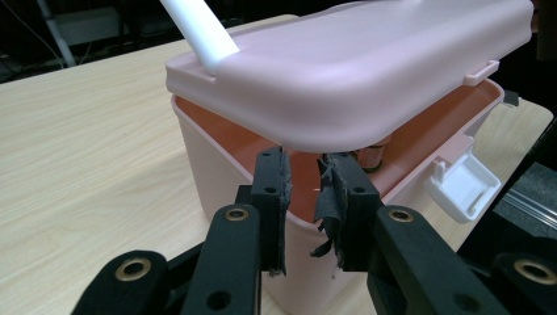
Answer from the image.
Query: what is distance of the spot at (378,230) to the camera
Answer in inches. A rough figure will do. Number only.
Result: 3
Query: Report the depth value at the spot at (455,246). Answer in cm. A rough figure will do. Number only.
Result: 26
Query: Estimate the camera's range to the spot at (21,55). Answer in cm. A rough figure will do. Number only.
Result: 163
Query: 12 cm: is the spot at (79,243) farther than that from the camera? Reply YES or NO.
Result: YES.
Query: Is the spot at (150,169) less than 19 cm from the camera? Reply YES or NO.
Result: NO.
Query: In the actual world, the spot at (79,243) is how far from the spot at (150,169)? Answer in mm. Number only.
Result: 98
